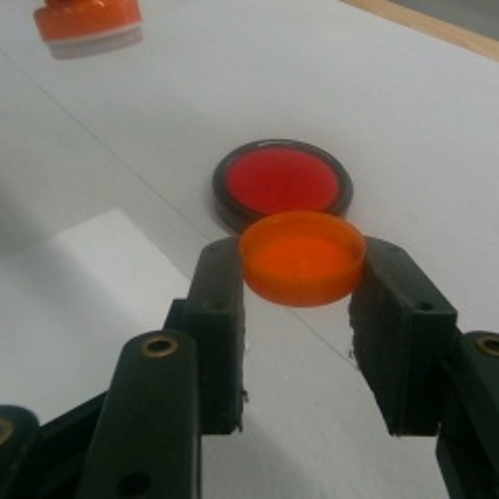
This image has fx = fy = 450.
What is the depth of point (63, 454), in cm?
6.4
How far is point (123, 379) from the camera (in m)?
0.06
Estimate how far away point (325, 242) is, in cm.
11.0
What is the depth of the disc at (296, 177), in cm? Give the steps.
Physical size ≈ 6.7 cm
Edge pixels: (215, 191), (346, 170)
Size in pixels = sqrt((346 - 215)^2 + (191 - 170)^2) = 133 px
Depth = focal length * physical size / size in pixels = 450 * 6.7 / 133 = 22.7 cm
